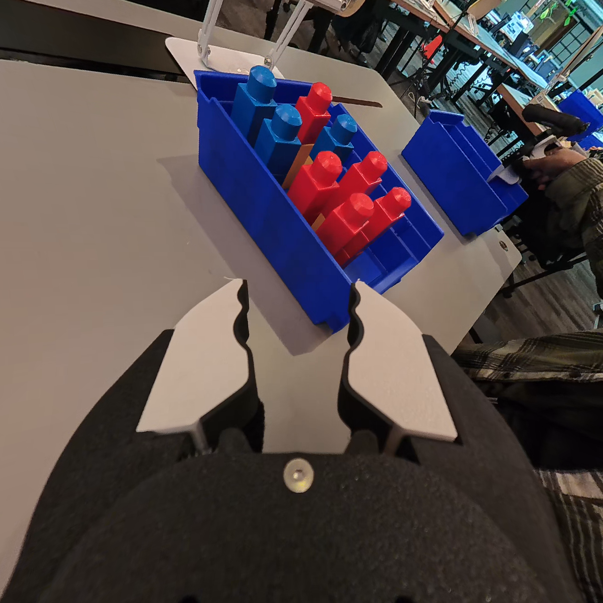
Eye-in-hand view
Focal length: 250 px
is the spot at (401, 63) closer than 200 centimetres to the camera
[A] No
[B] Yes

A

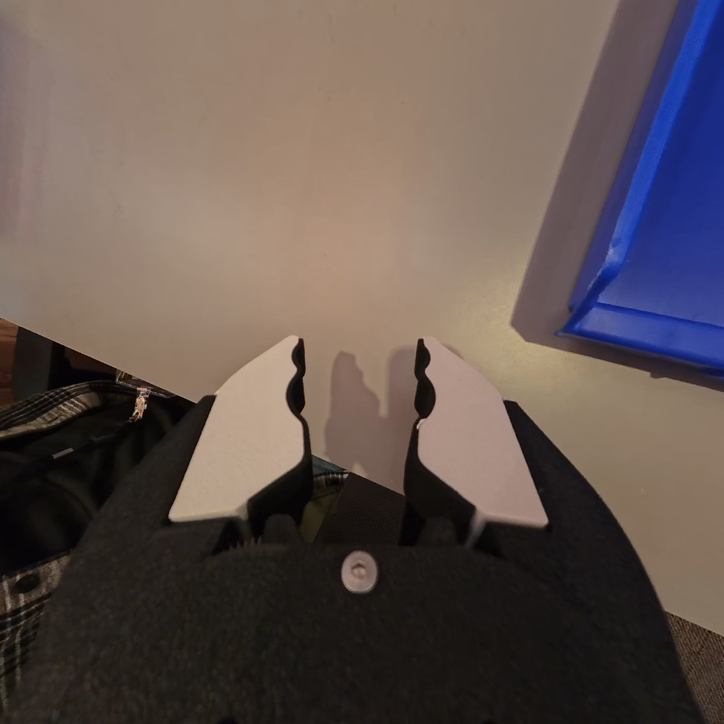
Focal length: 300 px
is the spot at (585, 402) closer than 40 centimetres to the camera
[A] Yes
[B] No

A

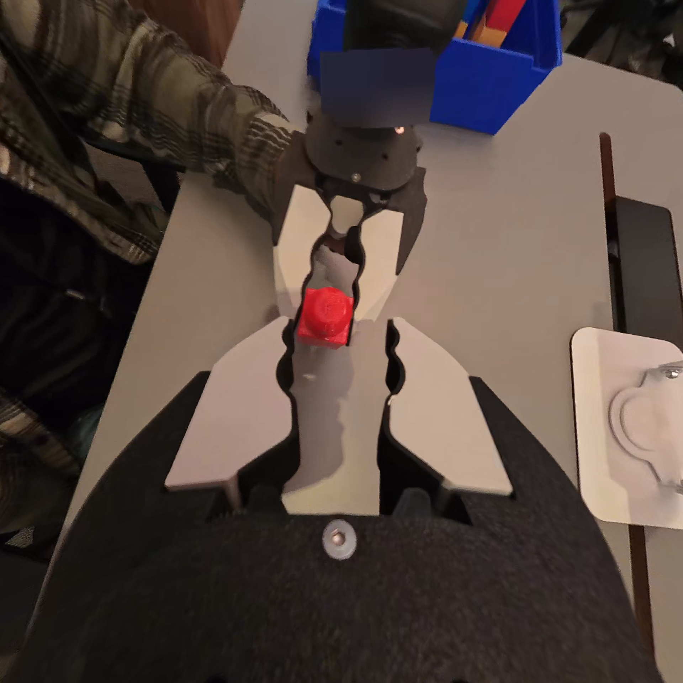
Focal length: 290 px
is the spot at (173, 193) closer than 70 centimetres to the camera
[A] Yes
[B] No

A

